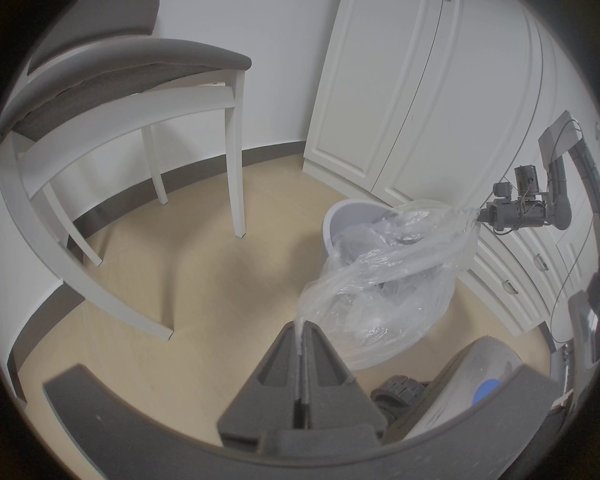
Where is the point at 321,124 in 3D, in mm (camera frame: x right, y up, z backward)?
(98, 536, -644)

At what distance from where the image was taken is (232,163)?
0.313 meters

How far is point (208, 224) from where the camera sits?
19.34 inches

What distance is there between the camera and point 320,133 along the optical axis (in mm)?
671

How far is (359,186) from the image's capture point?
690 mm

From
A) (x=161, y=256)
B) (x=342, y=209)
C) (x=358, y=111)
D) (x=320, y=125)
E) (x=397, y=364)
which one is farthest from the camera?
(x=320, y=125)

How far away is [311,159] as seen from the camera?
77.7cm

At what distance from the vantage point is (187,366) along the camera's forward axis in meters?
0.233

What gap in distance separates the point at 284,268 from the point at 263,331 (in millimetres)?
175

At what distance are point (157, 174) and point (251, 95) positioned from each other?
1.698 ft

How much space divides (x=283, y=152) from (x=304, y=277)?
0.851m

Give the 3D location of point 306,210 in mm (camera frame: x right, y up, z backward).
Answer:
(28, 119, -633)

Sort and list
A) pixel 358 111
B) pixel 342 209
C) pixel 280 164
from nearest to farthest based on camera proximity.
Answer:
pixel 342 209, pixel 358 111, pixel 280 164

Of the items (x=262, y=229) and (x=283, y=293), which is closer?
(x=283, y=293)

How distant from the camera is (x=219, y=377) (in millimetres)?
236

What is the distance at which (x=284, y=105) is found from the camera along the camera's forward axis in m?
0.714

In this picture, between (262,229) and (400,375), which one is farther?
(262,229)

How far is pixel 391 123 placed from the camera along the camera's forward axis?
464 millimetres

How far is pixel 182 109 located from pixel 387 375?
0.620m

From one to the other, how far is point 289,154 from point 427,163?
82.3cm

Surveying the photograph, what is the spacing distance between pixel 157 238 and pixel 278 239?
0.395 m

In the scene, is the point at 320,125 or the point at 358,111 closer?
the point at 358,111

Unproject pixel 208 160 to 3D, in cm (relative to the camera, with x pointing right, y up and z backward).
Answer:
(-40.8, 35.9, -62.1)
